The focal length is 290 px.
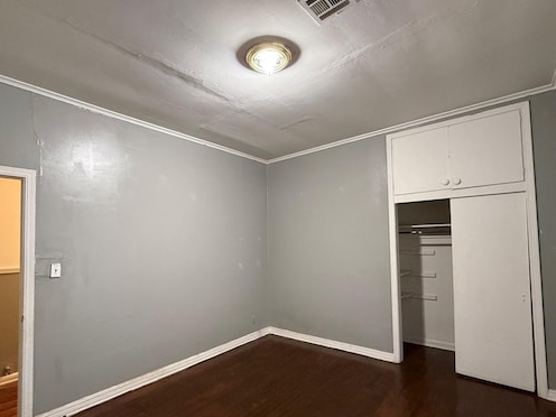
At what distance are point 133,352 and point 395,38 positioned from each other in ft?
11.3

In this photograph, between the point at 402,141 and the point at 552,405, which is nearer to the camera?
the point at 552,405

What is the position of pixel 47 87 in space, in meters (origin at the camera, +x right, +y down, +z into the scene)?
(-1.89, -0.98, 2.42)

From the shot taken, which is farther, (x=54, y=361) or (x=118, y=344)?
(x=118, y=344)

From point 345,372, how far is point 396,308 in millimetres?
923

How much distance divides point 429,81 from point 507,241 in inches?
64.4

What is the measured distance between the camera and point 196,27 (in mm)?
1866

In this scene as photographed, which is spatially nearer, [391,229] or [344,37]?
[344,37]

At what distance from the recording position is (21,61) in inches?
82.0

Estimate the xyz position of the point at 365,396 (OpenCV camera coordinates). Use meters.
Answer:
(0.80, 1.72, 2.59)

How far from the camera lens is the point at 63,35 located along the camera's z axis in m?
1.88

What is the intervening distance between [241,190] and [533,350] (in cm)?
358

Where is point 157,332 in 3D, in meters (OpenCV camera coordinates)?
(-1.29, 1.33, 3.00)

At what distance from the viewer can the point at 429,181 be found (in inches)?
129

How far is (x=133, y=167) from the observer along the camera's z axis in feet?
9.92

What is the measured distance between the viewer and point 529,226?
8.91 ft

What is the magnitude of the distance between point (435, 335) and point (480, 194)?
2047 mm

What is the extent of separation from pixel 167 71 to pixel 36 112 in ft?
3.82

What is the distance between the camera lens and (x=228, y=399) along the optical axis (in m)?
2.54

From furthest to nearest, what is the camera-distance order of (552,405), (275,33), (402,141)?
(402,141) → (552,405) → (275,33)

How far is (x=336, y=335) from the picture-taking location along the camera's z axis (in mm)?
3807

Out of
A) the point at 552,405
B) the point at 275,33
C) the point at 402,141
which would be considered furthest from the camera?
the point at 402,141

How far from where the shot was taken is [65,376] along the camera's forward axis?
2305 millimetres
